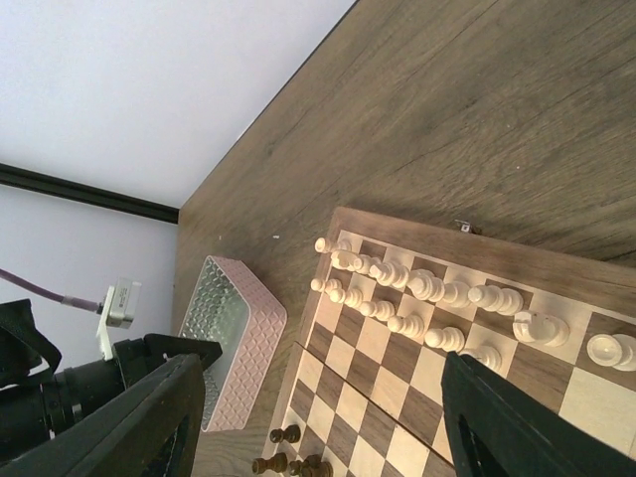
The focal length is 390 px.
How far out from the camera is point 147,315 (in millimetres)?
815

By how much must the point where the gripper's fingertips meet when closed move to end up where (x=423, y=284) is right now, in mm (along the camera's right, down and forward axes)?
(62, -7, 134)

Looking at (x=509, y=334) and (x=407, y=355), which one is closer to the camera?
(x=509, y=334)

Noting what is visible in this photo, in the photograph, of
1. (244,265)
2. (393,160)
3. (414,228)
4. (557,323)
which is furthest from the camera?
(244,265)

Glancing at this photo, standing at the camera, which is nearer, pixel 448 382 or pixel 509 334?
pixel 448 382

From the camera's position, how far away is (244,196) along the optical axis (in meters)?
0.623

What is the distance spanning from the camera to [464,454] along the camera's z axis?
0.267 feet

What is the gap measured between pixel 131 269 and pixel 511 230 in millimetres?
781

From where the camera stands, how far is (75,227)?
31.35 inches

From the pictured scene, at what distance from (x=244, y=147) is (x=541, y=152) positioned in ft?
1.629

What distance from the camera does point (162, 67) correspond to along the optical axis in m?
0.581

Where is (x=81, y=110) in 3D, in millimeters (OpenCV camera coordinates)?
(-391, -213, 641)

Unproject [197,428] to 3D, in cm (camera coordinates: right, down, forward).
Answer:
(-2.9, 4.6, 9.3)

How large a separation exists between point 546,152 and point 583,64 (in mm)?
61

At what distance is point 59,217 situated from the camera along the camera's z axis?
2.575ft

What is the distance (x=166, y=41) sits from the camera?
0.544 m

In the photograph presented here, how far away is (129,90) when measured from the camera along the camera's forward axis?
61.5 cm

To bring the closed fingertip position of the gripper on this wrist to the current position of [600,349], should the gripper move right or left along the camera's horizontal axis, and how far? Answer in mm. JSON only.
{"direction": "right", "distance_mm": 124}

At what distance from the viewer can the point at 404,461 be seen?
0.268 m

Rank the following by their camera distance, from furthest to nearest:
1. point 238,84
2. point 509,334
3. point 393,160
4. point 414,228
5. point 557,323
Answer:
point 238,84 → point 393,160 → point 414,228 → point 509,334 → point 557,323

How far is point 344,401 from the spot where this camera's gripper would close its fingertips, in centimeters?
25.2

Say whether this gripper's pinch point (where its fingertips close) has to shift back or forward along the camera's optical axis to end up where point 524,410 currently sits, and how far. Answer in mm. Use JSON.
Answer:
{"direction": "back", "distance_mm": 32}

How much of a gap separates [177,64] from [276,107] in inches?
6.32

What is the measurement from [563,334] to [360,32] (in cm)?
40.5

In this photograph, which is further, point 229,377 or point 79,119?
point 79,119

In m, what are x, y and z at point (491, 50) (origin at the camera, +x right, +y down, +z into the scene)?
(0.143, -0.153, 0.312)

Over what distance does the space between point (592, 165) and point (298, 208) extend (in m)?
0.320
